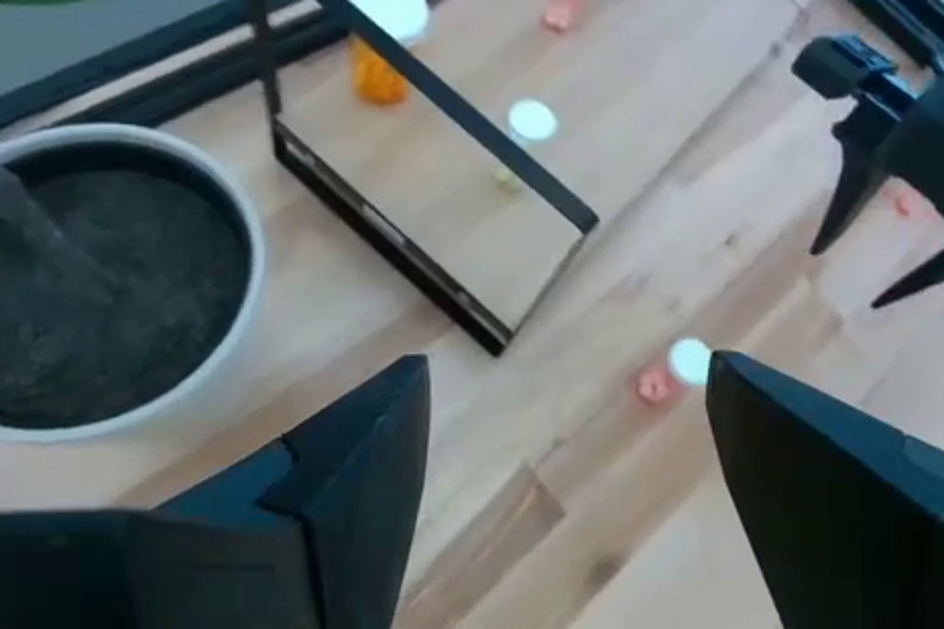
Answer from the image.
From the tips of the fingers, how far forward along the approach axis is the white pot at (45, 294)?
5.8 inches along the approach axis.

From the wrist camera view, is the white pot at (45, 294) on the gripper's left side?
Yes.

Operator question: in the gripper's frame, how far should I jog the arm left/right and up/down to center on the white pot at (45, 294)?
You'd move 7.8 inches left and 1.8 inches down.

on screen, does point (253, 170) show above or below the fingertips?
Point (253, 170) appears above the fingertips in the picture.

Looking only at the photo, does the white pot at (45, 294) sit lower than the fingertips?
No.

